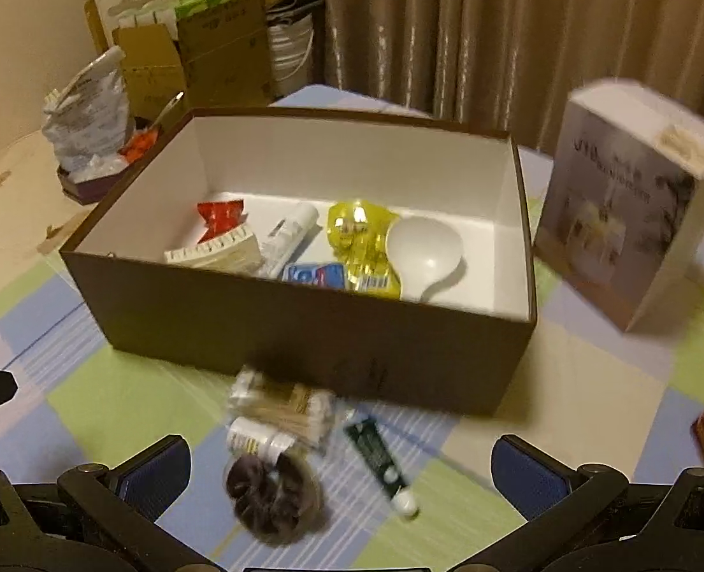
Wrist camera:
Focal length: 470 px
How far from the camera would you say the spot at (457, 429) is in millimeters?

Roughly 344 millimeters.

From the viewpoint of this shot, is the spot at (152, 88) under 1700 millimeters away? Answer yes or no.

Yes.

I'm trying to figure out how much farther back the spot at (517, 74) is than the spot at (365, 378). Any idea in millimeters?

The spot at (517, 74) is 1004 millimeters farther back.

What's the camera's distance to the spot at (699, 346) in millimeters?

388 millimeters or so.

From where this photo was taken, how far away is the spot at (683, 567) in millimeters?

About 47 millimeters from the camera.

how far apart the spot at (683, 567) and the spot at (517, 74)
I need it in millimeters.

Estimated: 1555 millimeters.

